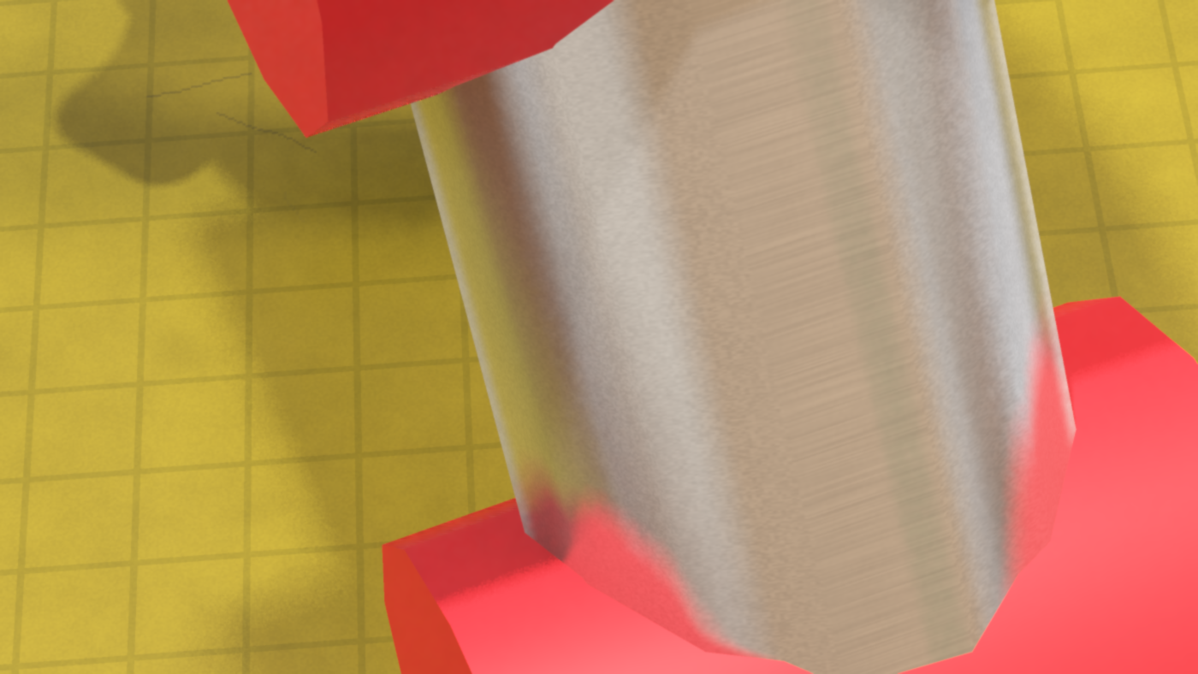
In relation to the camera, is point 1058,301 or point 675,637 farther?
point 1058,301

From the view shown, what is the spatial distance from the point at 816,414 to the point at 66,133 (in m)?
0.419

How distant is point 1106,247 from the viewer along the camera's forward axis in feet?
2.647

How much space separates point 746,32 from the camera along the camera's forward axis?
1.445 ft

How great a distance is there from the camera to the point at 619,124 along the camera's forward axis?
446 mm

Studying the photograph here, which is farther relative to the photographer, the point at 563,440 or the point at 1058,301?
the point at 1058,301

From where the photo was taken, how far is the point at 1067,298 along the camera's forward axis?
0.798 m

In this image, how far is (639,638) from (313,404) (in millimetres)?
317

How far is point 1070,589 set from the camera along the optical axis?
0.485m

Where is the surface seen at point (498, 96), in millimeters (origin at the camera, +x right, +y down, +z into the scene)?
(-13, -32, 453)

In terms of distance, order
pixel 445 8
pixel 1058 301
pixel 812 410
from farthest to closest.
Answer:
pixel 1058 301, pixel 812 410, pixel 445 8

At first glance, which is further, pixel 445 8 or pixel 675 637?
pixel 675 637

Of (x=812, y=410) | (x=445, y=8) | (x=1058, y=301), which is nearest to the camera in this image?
(x=445, y=8)

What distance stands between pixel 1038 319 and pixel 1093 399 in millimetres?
23

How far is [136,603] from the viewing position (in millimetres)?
758

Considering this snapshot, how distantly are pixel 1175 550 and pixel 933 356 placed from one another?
5.1cm

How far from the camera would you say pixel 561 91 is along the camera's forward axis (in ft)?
1.463

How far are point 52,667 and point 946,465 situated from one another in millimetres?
327

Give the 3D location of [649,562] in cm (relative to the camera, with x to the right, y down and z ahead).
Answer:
(0.7, 3.1, 47.8)

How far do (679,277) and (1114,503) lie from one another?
0.079 m

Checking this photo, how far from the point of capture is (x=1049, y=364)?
490 mm

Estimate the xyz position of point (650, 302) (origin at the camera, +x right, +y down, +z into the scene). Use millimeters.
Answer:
(7, -5, 457)

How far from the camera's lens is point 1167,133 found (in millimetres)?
828
